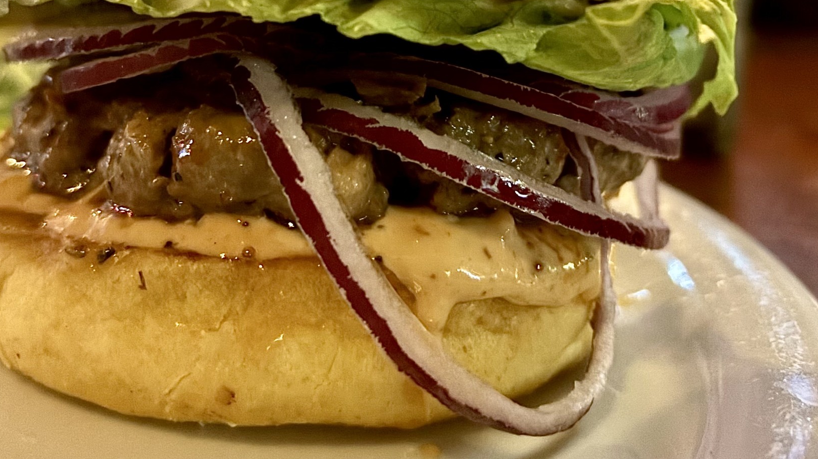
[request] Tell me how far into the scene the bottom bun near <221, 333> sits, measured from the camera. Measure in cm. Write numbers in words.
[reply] Twenty-four centimetres.
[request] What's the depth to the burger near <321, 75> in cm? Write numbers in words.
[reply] Twenty-five centimetres.
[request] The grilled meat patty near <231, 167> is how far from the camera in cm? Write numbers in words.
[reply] Twenty-four centimetres.
